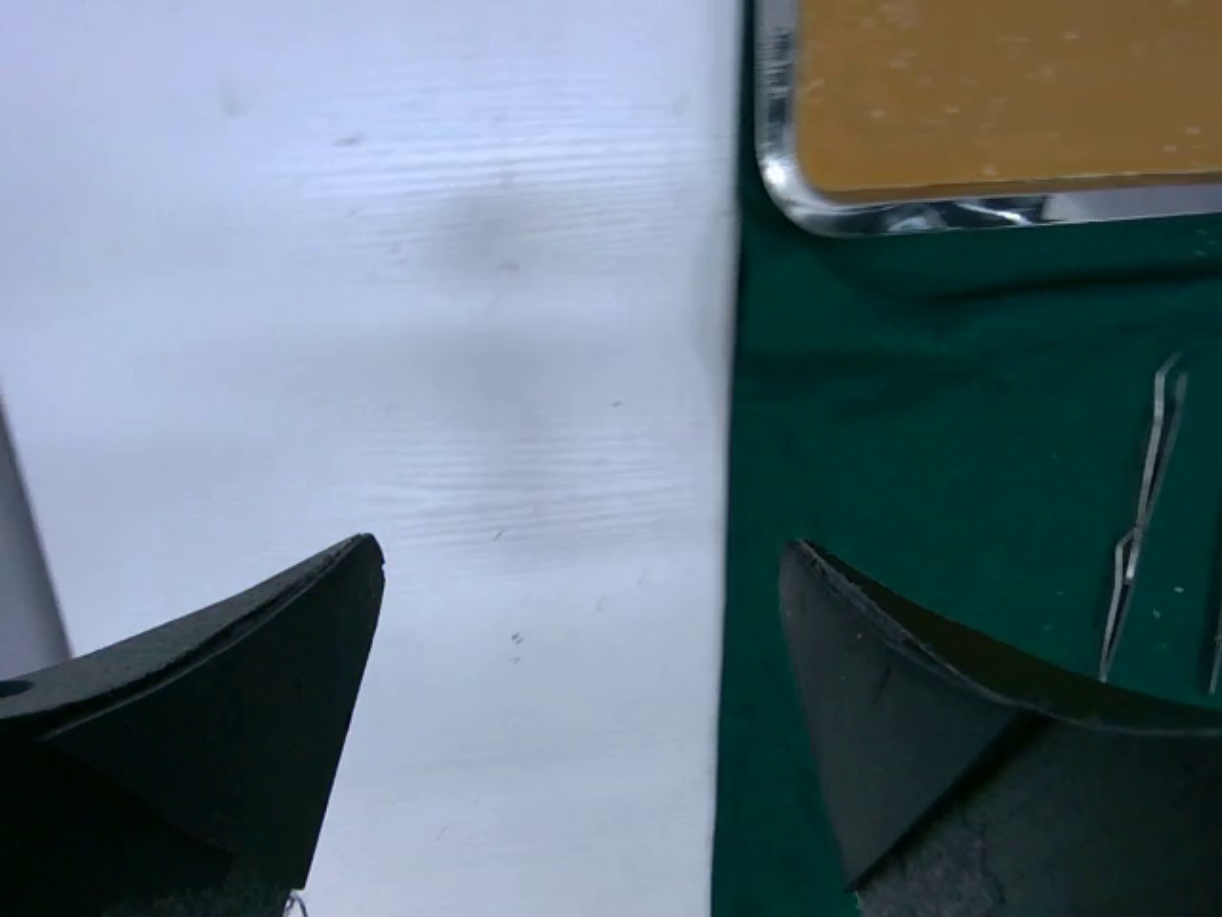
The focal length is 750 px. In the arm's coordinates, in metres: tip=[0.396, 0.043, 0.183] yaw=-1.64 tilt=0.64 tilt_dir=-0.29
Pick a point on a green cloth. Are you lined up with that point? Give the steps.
Green cloth: pixel (940, 421)
Where the gripper would land if lowered straight down: (538, 404)
Offset right in the picture: about 0.176 m
Offset up in the picture: about -0.011 m
Picture right, in the arm's axes = (cos(yaw), sin(yaw)) = (cos(-1.64), sin(-1.64)) = (-0.069, -0.998)
Picture up, in the arm's axes = (-sin(yaw), cos(yaw)) = (0.998, -0.069)
Move = offset right * picture right + offset up * picture up = 0.176 * (-0.069, -0.998) + (-0.011) * (0.998, -0.069) = (-0.023, -0.175) m
Goal = tip + move = (0.396, 0.043) + (-0.023, -0.175) = (0.373, -0.132) m
Length of the move = sqrt((-0.023)^2 + (-0.175)^2) = 0.177 m
Lined up (within 0.02 m)? 0.177 >= 0.02, so no
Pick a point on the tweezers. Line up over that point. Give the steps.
Tweezers: pixel (1165, 425)
Where the gripper would land if lowered straight down: (538, 404)
Offset right in the picture: about 0.294 m
Offset up in the picture: about -0.016 m
Picture right, in the arm's axes = (cos(yaw), sin(yaw)) = (cos(-1.64), sin(-1.64)) = (-0.069, -0.998)
Picture up, in the arm's axes = (-sin(yaw), cos(yaw)) = (0.998, -0.069)
Move = offset right * picture right + offset up * picture up = 0.294 * (-0.069, -0.998) + (-0.016) * (0.998, -0.069) = (-0.036, -0.292) m
Goal = tip + move = (0.396, 0.043) + (-0.036, -0.292) = (0.360, -0.249) m
Length of the move = sqrt((-0.036)^2 + (-0.292)^2) = 0.294 m
Lined up to begin with (within 0.02 m)? 0.294 >= 0.02, so no
